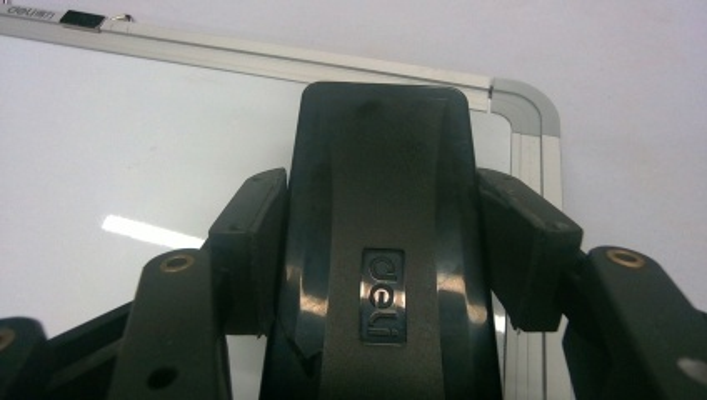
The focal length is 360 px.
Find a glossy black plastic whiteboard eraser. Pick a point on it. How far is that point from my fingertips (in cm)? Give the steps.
Where the fingertips would meet: pixel (381, 220), depth ≈ 11.2 cm
Glossy black plastic whiteboard eraser: pixel (384, 250), depth ≈ 8.1 cm
Ahead = object depth − fingertip depth = 8.1 − 11.2 = -3.1 cm
Right of the fingertips ≈ -0.2 cm
Down from the fingertips ≈ 0.5 cm
Straight-line distance = √(ahead² + right² + down²) = √((-3.1)² + (-0.2)² + 0.5²) = 3.1 cm
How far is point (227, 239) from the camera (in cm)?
6.8
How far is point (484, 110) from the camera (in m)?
0.14
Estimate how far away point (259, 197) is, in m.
0.08
